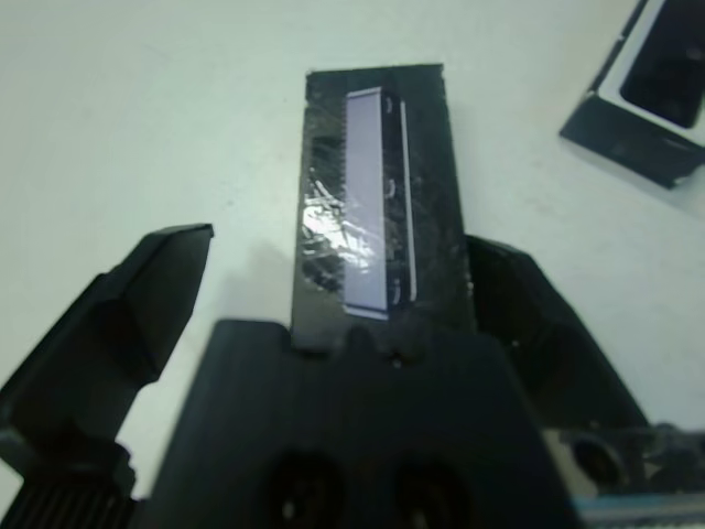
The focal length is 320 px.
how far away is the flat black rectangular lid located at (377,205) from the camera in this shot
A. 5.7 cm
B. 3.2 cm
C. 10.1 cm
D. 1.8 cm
C. 10.1 cm
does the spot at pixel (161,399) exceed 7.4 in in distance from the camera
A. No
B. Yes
A. No
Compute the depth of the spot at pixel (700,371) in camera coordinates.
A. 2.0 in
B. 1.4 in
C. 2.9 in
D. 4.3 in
D. 4.3 in
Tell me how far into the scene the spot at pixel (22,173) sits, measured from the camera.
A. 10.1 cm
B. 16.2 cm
B. 16.2 cm
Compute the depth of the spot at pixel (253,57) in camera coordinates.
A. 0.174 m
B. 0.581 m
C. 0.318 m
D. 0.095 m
A. 0.174 m
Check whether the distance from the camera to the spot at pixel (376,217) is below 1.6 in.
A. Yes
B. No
B. No
